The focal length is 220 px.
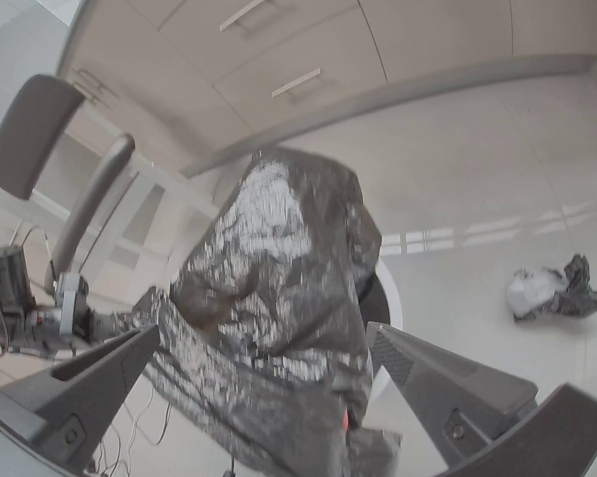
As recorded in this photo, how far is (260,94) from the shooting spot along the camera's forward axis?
0.56 metres

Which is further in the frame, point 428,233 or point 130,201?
point 428,233

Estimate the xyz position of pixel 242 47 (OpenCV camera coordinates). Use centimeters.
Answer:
(-12.1, -47.7, 41.8)

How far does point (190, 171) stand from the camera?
94.9 cm

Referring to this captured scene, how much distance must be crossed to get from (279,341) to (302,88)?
24.36 inches

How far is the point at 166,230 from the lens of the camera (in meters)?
0.94

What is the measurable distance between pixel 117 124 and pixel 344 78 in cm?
85.6

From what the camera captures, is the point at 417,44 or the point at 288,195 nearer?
the point at 288,195

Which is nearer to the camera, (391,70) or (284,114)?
(391,70)

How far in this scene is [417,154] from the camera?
51.4 centimetres

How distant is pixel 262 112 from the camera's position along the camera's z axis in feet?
2.02

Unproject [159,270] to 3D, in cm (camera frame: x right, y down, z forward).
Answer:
(-60.5, 15.1, 84.3)

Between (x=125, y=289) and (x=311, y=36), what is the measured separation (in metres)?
1.34

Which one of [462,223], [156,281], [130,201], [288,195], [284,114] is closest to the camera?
[288,195]

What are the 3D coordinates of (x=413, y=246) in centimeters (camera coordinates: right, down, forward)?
(24.2, 2.0, 44.5)

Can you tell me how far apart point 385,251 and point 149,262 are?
100.9 centimetres

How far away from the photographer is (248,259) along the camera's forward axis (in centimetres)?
18.2

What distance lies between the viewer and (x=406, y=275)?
43.1 centimetres

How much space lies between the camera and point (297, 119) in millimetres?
664

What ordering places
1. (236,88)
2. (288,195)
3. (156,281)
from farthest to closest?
(156,281), (236,88), (288,195)

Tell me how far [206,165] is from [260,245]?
91.5 centimetres

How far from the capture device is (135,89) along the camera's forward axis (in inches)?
19.25

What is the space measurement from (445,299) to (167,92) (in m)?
0.91
